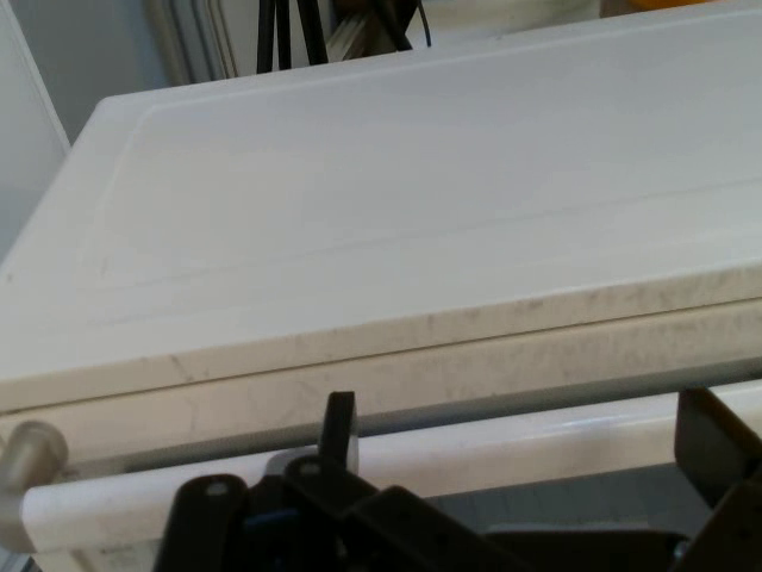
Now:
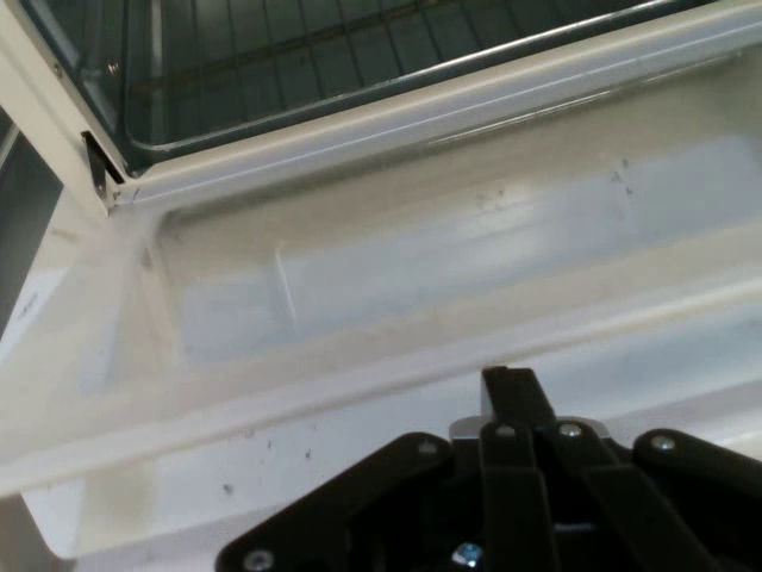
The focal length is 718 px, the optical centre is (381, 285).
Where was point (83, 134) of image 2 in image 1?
out of view
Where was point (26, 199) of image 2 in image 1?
out of view
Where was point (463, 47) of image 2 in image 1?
out of view
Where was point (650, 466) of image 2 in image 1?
on the gripper
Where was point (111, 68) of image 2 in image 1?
out of view
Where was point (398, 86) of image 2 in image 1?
out of view
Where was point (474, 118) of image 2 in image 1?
out of view
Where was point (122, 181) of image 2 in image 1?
out of view
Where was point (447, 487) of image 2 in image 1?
moved
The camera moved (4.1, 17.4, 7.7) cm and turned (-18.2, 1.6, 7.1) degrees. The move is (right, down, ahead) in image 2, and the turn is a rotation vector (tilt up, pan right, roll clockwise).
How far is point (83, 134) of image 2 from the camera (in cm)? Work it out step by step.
Match in image 1: out of view, so can't triangulate
Estimated depth ≈ 37.5 cm
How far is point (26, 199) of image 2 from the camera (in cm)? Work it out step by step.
Match in image 1: out of view, so can't triangulate
Estimated depth ≈ 64.9 cm
